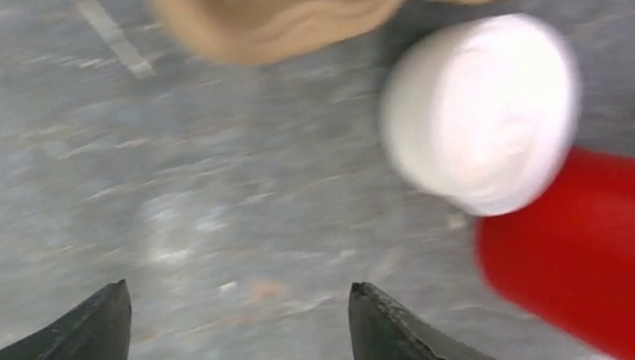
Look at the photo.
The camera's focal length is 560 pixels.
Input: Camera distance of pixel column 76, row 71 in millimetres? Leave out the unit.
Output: 261
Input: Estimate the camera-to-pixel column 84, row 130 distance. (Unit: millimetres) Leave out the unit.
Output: 267
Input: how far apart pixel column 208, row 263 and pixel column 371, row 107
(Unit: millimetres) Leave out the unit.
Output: 125
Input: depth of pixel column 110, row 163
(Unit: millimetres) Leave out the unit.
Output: 274
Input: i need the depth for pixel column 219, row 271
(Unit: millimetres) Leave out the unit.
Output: 305
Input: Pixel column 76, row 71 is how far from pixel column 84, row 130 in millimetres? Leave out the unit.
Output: 28
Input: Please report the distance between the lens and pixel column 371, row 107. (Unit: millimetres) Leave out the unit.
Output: 320
